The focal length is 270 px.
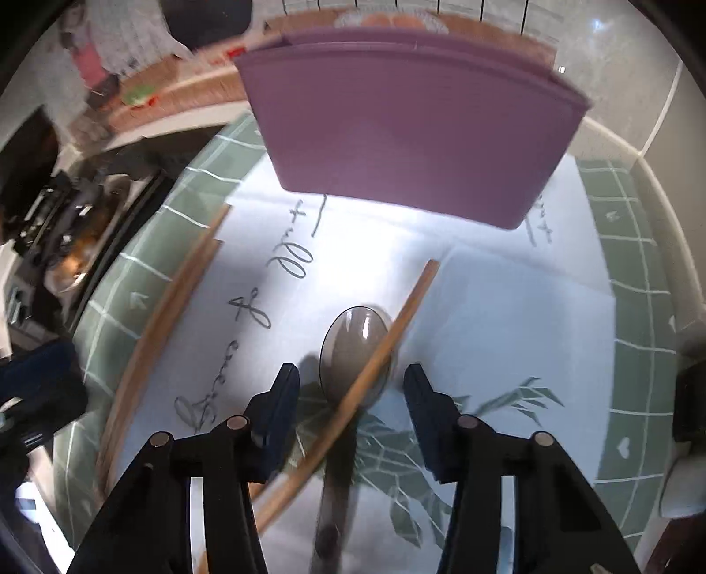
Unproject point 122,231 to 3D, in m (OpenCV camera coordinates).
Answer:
(-0.215, -0.064, 0.181)

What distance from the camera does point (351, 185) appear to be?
16.0cm

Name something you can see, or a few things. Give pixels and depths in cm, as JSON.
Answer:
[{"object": "caddy", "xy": [411, 133], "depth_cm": 11.3}, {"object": "single chopstick", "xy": [397, 327], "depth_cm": 13.0}]

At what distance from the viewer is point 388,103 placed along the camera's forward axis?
10.0 centimetres

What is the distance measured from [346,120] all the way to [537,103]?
0.309 ft

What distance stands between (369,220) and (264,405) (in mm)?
122

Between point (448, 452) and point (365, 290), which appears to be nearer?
point (448, 452)

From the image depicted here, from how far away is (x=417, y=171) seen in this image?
0.447 ft

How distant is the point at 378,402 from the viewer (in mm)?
121

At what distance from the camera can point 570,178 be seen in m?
0.179

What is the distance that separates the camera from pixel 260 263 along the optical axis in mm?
157

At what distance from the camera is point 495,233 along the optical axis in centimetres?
15.5

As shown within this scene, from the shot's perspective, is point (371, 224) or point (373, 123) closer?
point (373, 123)

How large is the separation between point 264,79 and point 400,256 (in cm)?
12.5

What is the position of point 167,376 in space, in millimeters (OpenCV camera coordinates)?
(-110, 46, 130)

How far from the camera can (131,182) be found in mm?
208

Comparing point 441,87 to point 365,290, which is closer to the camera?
point 441,87

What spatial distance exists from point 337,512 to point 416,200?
0.583ft
